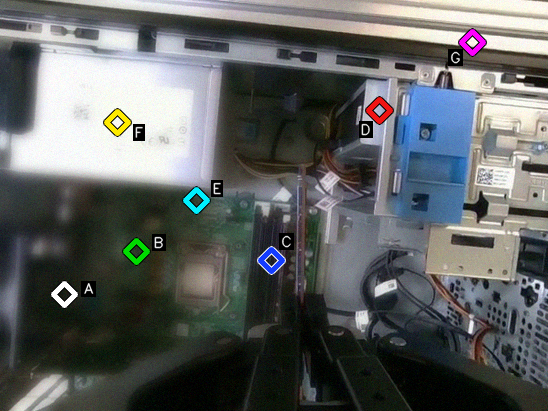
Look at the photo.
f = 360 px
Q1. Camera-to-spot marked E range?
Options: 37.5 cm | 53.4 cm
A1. 37.5 cm

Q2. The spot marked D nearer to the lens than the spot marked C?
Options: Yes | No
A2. Yes

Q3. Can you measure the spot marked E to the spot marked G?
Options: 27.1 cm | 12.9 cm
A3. 27.1 cm

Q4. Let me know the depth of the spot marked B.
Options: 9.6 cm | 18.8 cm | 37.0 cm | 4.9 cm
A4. 37.0 cm

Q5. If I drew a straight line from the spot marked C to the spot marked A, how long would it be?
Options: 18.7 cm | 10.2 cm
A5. 18.7 cm

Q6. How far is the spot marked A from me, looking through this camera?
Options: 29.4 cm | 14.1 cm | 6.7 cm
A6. 29.4 cm

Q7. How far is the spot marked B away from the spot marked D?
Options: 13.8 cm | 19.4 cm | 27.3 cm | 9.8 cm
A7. 27.3 cm

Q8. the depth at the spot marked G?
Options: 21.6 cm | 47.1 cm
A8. 21.6 cm

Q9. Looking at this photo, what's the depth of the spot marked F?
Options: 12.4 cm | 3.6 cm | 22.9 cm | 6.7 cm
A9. 22.9 cm

